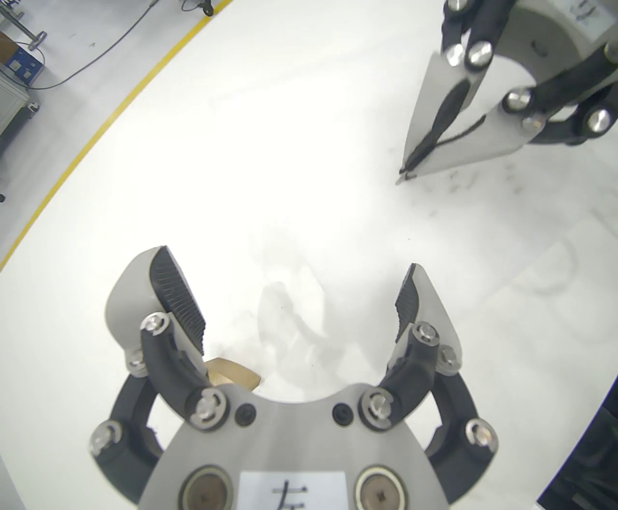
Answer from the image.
Of the two, the spot at (540, 91) and the spot at (425, 209), which one is farther back? Answer in a sentence.
I'd go with the spot at (425, 209).
Need to know if the spot at (463, 409) is further from the camera than the spot at (303, 297). Return a boolean.
false
How much distance separates the camera from the spot at (514, 209) (m)? Tell me briefly.
Looks like 0.178 m.
Where along the depth axis is the spot at (307, 329), counting from the camera (m)? Tell me briefly.
Maybe 0.195 m.
